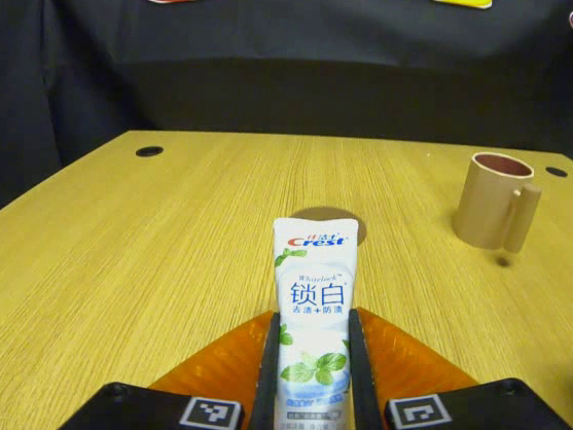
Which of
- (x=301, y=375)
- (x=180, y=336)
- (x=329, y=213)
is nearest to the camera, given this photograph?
(x=301, y=375)

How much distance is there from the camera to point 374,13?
0.485 metres

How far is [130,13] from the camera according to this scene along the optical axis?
1.654ft

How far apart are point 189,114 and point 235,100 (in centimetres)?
10.7

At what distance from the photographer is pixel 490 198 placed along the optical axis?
279mm

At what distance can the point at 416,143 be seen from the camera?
0.611 m

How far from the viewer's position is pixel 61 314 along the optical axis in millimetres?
223

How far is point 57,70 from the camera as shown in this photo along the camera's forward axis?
53.1cm

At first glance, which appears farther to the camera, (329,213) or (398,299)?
(329,213)

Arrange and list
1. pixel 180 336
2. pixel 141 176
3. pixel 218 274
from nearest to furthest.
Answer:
1. pixel 180 336
2. pixel 218 274
3. pixel 141 176

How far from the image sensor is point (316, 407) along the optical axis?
10.8 cm

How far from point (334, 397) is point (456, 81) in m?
0.647

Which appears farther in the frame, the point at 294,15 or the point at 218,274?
the point at 294,15

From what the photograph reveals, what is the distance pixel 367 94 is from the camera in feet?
1.893

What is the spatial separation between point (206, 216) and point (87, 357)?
22.7 cm

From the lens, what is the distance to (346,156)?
21.50 inches

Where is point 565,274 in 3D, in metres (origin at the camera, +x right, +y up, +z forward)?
(0.291, -0.082, 0.252)

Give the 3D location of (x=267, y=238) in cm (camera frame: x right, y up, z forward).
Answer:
(-1.9, -2.8, 34.2)

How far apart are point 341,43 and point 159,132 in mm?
428

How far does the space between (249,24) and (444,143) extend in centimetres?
48.3

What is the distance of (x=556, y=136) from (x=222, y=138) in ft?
2.473

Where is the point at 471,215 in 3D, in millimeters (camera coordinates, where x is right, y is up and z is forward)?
(193, -4, 306)

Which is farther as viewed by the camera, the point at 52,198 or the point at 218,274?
the point at 52,198
